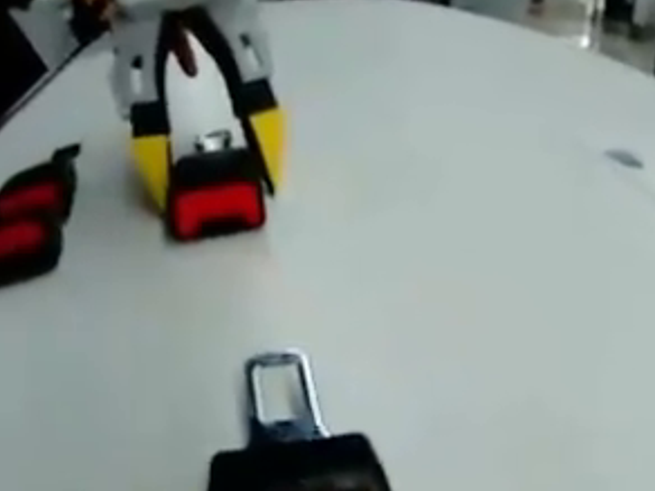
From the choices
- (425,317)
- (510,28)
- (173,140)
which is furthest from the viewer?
(510,28)

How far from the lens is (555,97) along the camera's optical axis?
1.710 ft

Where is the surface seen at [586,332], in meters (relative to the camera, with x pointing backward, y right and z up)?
(-0.194, 0.121, -0.035)

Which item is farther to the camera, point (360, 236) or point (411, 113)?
point (411, 113)

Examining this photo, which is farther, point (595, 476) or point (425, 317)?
point (425, 317)

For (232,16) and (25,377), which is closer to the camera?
(25,377)

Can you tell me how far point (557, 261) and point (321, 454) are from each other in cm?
18.4

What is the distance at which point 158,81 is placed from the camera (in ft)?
0.849

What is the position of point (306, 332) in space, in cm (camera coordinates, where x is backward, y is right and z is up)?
(-19.3, -0.9, -3.6)

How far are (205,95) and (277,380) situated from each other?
1.351ft

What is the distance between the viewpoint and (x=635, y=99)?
0.606 metres

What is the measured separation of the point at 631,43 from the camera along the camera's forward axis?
417.4 cm

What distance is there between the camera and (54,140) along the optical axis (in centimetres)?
42.6

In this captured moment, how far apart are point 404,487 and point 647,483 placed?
0.313ft

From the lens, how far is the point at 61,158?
0.364 meters

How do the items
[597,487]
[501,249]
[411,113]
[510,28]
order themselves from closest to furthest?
[597,487] → [501,249] → [411,113] → [510,28]

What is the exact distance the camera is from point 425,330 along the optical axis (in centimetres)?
19.5

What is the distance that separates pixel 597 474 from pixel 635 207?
0.788 feet

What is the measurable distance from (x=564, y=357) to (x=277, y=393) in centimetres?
12.2

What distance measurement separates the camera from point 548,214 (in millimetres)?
281

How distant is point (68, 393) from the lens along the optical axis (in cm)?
16.5

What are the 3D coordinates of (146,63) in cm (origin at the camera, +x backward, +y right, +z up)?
(-25.5, -10.3, 11.2)

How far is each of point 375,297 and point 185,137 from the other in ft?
0.831
